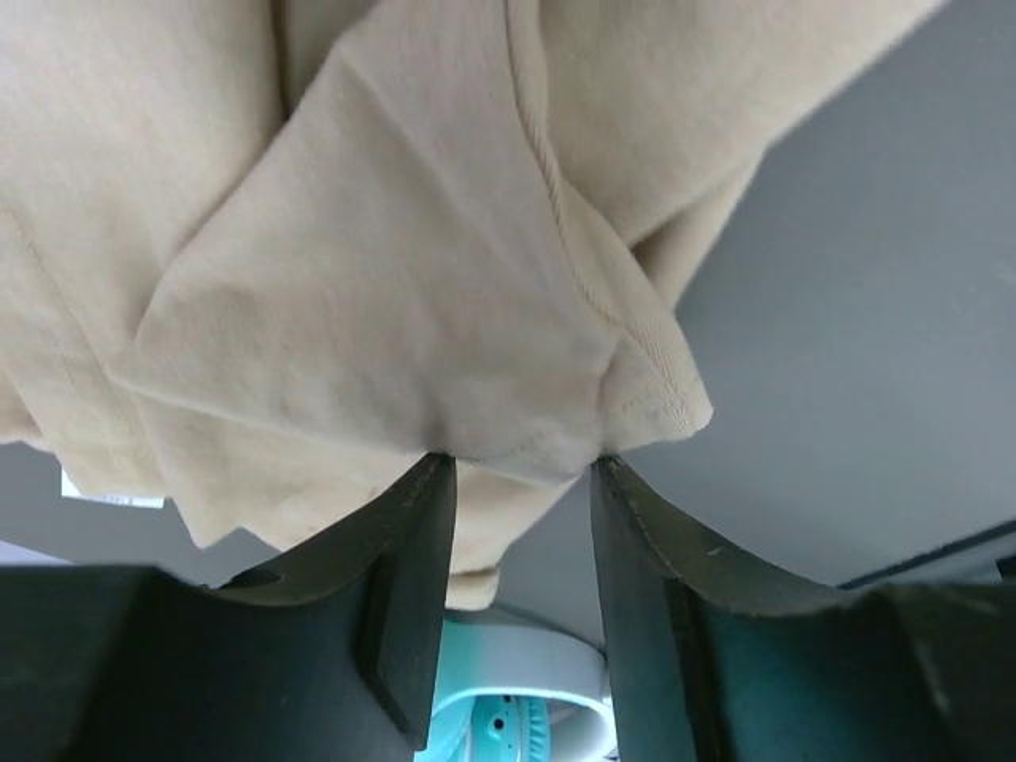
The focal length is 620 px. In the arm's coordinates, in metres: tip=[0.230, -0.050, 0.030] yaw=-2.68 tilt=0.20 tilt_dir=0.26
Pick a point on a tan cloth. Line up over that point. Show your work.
Tan cloth: at (265, 302)
Spot straight below the gripper: (520, 461)
Gap right in the picture ≈ -0.052 m
Gap up in the picture ≈ 0.041 m
Picture right, in the arm's axes = (cos(yaw), sin(yaw)) = (cos(-2.68), sin(-2.68)) = (-0.895, -0.445)
Picture up, in the arm's axes = (-sin(yaw), cos(yaw)) = (0.445, -0.895)
Move = gap right × picture right + gap up × picture up = -0.052 × (-0.895, -0.445) + 0.041 × (0.445, -0.895) = (0.065, -0.014) m
Target = tip + move = (0.230, -0.050) + (0.065, -0.014) = (0.295, -0.064) m
Distance to move = √(0.065² + (-0.014)²) = 0.066 m
Lined up already (within 0.02 m)? 0.066 ≥ 0.02, so no
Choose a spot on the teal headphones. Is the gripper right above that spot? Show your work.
Teal headphones: at (502, 673)
Spot straight below the gripper: (520, 461)
Gap right in the picture ≈ -0.009 m
Gap up in the picture ≈ -0.150 m
Picture right, in the arm's axes = (cos(yaw), sin(yaw)) = (cos(-2.68), sin(-2.68)) = (-0.895, -0.445)
Picture up, in the arm's axes = (-sin(yaw), cos(yaw)) = (0.445, -0.895)
Move = gap right × picture right + gap up × picture up = -0.009 × (-0.895, -0.445) + (-0.150) × (0.445, -0.895) = (-0.059, 0.138) m
Target = tip + move = (0.230, -0.050) + (-0.059, 0.138) = (0.171, 0.088) m
Distance to move = √((-0.059)² + 0.138²) = 0.150 m
Lined up (within 0.02 m)? 0.150 ≥ 0.02, so no
